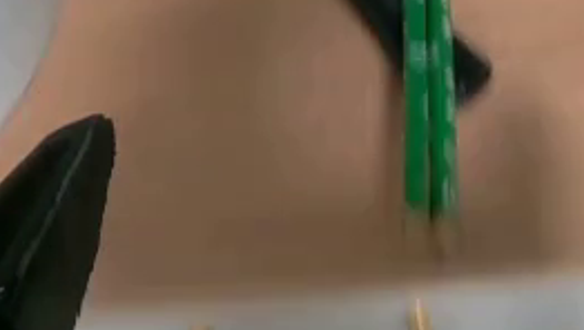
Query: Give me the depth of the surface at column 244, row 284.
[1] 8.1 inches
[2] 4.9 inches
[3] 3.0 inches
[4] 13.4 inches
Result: 1
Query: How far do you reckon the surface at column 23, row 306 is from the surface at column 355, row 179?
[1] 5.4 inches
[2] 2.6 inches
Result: 1
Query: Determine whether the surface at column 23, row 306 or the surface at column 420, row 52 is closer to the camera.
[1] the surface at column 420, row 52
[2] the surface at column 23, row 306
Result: 2
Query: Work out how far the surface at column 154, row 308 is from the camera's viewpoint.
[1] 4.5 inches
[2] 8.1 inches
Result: 2
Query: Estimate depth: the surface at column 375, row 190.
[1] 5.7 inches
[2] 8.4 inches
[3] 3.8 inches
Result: 2
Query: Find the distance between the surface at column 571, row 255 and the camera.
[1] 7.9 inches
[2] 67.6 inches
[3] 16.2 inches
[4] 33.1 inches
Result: 1
